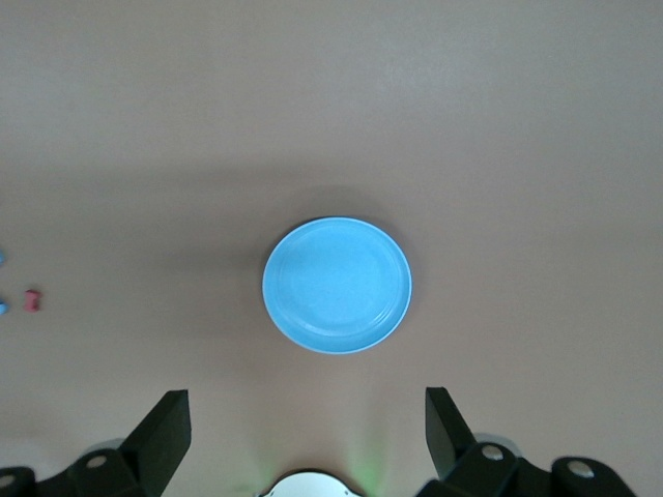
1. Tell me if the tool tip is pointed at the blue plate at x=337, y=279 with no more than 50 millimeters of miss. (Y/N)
Y
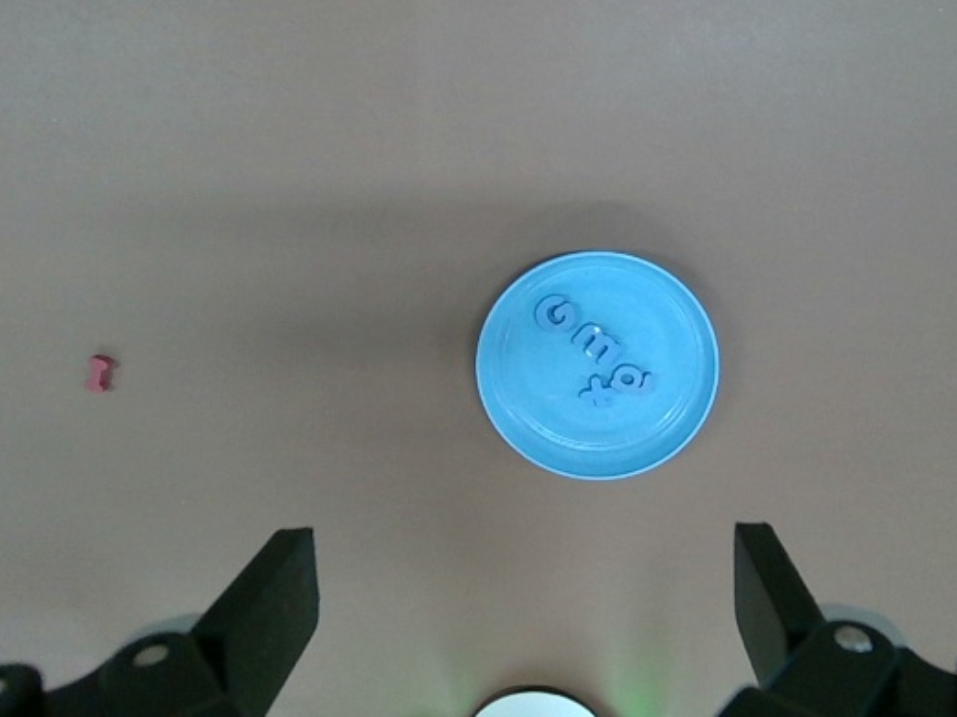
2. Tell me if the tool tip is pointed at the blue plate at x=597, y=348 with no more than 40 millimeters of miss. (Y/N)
N
